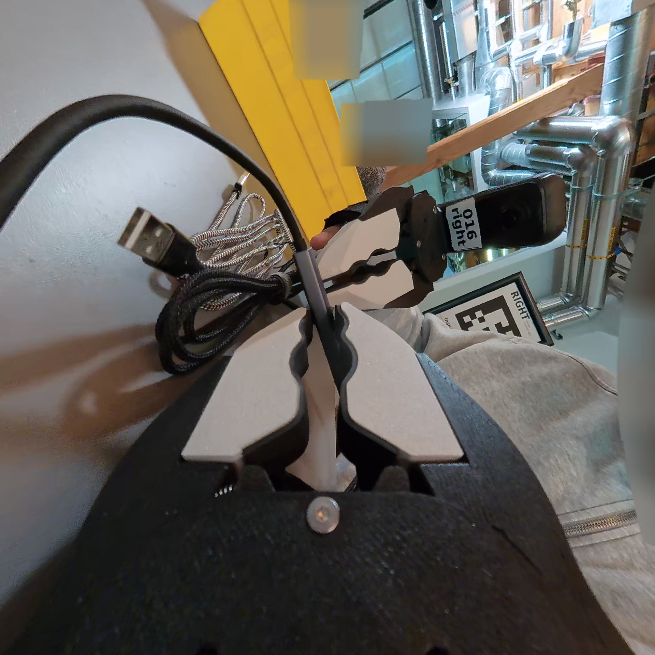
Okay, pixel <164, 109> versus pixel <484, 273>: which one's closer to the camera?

Pixel <164, 109>.

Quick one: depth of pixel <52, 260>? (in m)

0.085 m.

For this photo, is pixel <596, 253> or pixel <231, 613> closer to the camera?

Pixel <231, 613>.

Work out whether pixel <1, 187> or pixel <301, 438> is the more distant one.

Pixel <301, 438>.

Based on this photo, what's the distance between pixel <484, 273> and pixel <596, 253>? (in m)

0.854 m.

